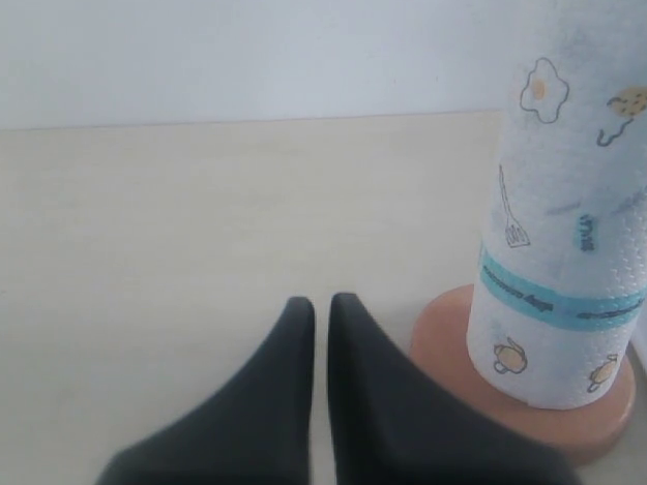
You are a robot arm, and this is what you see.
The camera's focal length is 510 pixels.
What's the distance between pixel (344,173) and pixel (291,69)?
1) 16.5 centimetres 2) 33.5 centimetres 3) 67.9 centimetres 4) 8.1 centimetres
1)
What distance is the roll at (566,253) from the camera at?
1) 21.2 centimetres 2) 87.5 centimetres 3) 10.4 centimetres 4) 43.0 centimetres
1)
Give me the depth of pixel (13,459).
1) 102.7 centimetres 2) 54.6 centimetres 3) 29.0 centimetres
3)
What depth would a depth sensor at the camera report for pixel (291,69)?
1) 264.9 centimetres 2) 126.6 centimetres 3) 60.5 centimetres
3)
